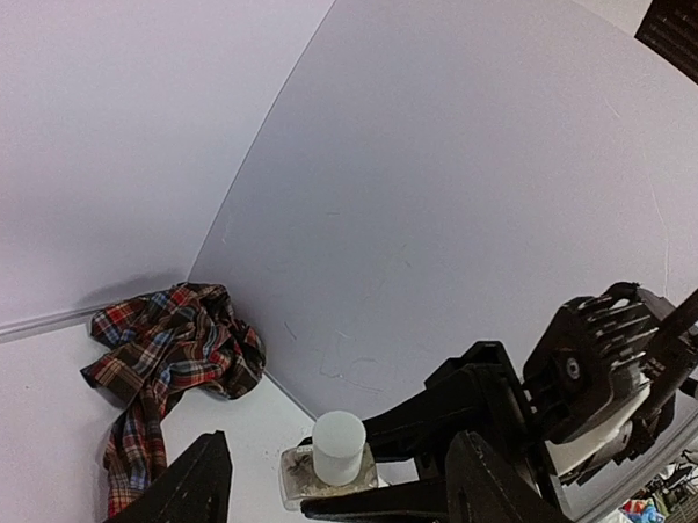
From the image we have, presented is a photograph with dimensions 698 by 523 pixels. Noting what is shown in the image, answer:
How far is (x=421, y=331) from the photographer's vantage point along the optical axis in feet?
2.311

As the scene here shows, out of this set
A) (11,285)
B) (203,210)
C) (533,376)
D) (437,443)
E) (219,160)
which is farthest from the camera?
(203,210)

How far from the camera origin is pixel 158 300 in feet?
2.304

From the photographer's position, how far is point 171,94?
570mm

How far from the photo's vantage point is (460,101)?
24.37 inches

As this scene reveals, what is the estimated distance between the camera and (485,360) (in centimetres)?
18.5

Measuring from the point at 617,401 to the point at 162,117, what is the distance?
0.692 metres

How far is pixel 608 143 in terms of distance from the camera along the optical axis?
52.1 cm

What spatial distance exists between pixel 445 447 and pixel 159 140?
650 mm

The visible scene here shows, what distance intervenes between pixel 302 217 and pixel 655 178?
65.7cm

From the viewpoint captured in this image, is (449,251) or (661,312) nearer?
(661,312)

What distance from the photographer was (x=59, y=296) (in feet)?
2.005

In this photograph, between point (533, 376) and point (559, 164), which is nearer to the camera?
point (533, 376)

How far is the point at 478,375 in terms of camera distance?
167mm

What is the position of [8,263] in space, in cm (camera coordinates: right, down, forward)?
(-55.0, 0.8, 47.3)

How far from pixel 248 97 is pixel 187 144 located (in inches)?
6.13

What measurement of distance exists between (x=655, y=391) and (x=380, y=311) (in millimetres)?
587

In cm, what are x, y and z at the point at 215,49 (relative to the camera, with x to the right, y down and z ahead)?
(-22.7, -35.8, 57.6)

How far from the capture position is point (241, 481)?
570 millimetres

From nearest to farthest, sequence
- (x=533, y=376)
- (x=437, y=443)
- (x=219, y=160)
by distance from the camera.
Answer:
(x=533, y=376), (x=437, y=443), (x=219, y=160)

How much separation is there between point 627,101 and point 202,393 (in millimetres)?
907

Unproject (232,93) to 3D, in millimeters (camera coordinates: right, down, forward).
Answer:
(-220, -316, 676)

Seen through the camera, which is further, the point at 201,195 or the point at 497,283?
the point at 201,195
